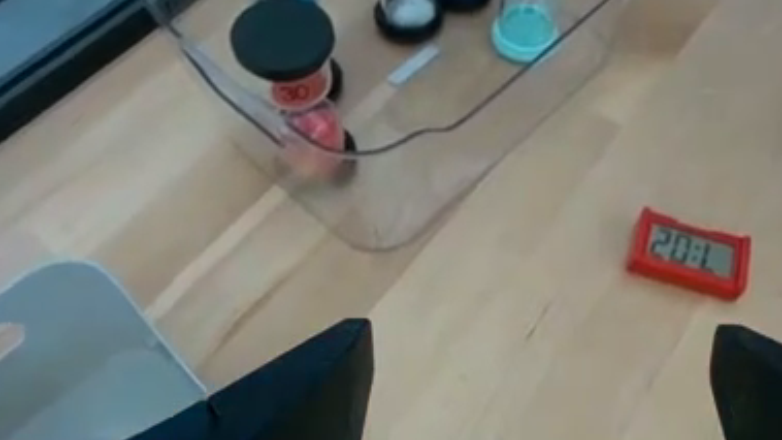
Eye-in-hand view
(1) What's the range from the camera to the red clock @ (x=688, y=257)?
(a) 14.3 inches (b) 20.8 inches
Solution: a
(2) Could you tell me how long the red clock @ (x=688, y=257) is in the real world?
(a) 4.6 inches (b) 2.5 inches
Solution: b
